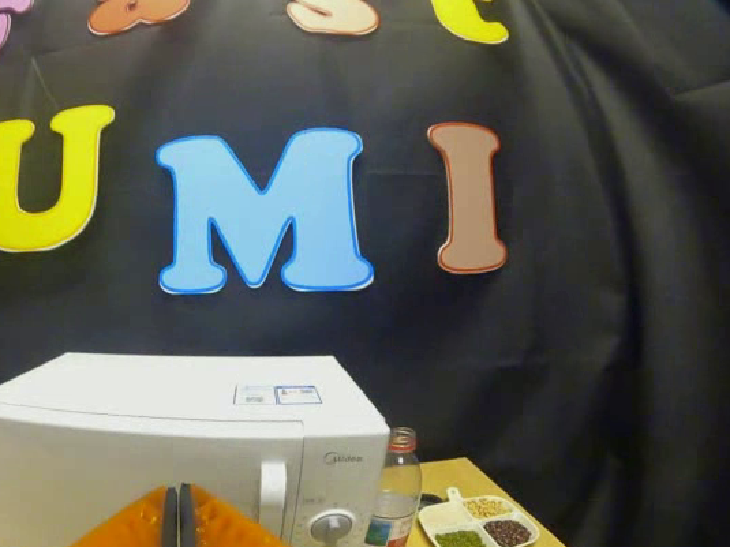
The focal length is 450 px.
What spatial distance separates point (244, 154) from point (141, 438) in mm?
564

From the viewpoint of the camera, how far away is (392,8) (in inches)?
31.71

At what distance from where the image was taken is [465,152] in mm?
776

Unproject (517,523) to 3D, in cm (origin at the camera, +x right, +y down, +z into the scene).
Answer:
(25.1, 35.9, 49.9)

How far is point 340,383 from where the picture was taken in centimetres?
45.8

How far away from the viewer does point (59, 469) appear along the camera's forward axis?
27.6cm

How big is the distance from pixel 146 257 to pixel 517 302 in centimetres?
64.6

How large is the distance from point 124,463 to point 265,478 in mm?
117

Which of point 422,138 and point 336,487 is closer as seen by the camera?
point 336,487

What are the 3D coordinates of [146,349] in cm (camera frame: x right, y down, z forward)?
(-35.1, 14.4, 65.6)

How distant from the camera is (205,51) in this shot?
0.721 m

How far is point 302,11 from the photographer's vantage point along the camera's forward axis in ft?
2.522

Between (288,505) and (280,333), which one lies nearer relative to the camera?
(288,505)

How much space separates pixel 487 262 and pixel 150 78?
0.711 meters

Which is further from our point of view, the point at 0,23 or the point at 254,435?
the point at 0,23

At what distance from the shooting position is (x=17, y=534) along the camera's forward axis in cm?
26.8

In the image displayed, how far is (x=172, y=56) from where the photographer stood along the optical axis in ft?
2.333

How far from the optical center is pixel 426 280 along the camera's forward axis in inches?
29.26

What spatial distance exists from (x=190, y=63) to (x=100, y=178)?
0.309 m

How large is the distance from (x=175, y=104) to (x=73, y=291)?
43.0 centimetres

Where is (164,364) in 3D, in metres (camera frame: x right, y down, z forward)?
(-0.238, 0.128, 0.489)
